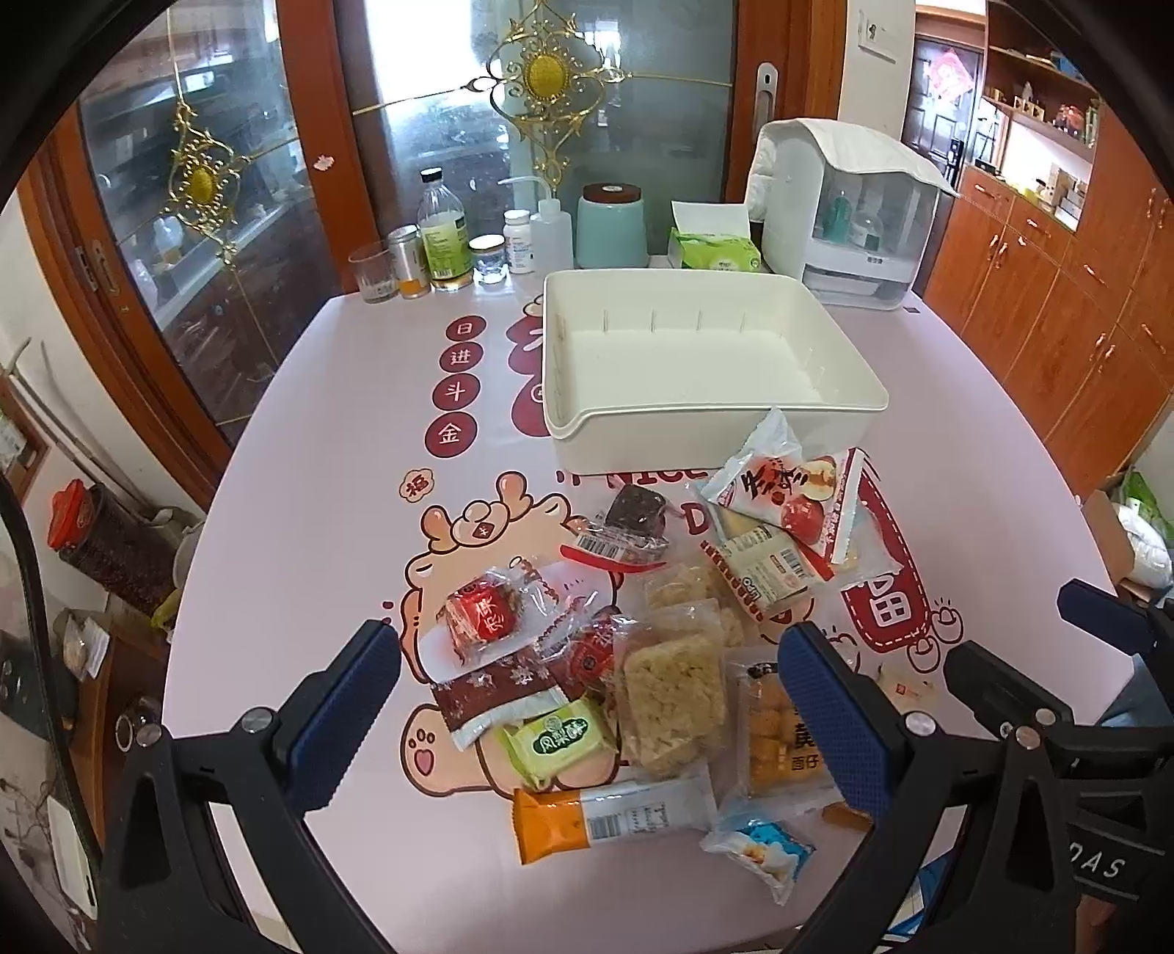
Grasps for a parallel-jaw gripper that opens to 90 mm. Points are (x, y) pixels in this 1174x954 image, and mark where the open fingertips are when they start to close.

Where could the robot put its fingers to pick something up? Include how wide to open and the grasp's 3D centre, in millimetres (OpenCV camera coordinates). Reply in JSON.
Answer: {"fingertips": [[430, 600], [539, 631]], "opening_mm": 88, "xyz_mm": [-75, 87, 317]}

